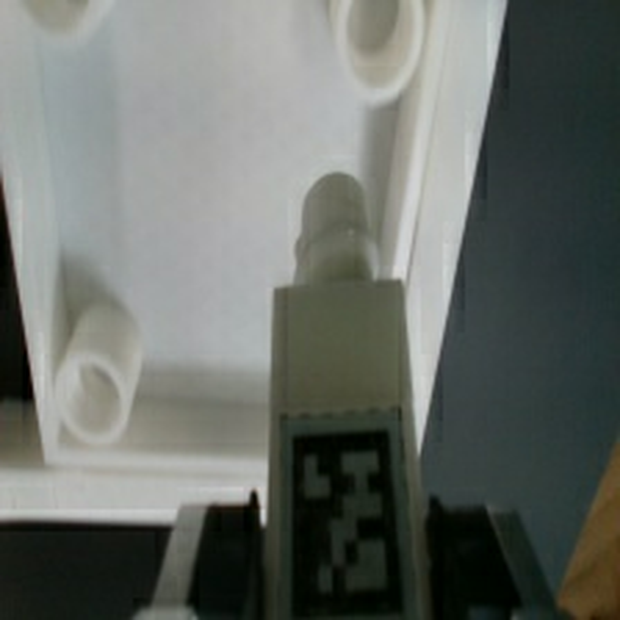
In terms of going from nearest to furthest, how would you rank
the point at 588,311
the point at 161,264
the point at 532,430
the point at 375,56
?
1. the point at 375,56
2. the point at 161,264
3. the point at 588,311
4. the point at 532,430

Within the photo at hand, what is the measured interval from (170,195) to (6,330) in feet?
0.314

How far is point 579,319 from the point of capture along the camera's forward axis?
0.827ft

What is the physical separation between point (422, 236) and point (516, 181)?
63 mm

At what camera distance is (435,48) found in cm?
16.9

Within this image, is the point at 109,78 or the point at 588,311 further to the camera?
the point at 588,311

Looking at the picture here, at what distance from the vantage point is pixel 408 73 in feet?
0.589

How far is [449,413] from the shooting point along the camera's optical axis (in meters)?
0.267

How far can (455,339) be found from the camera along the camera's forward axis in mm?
250

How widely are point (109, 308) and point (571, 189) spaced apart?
0.236 m

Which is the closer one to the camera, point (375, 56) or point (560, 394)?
point (375, 56)

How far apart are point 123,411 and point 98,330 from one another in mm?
25

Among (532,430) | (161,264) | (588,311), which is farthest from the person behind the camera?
(532,430)

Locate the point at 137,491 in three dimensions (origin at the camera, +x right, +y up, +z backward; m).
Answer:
(-0.091, -0.054, -0.226)

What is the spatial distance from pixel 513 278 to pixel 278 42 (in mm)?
146

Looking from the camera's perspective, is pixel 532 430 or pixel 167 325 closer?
pixel 167 325

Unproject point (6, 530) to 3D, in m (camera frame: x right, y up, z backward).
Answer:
(-0.184, -0.076, -0.261)

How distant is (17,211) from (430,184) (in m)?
0.174

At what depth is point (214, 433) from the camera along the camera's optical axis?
0.223 m

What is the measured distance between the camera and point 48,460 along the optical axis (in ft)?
0.712

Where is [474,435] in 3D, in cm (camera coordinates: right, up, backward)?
(10.0, -4.6, -27.4)

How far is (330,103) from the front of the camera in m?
0.197

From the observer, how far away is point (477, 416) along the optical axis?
0.269 m
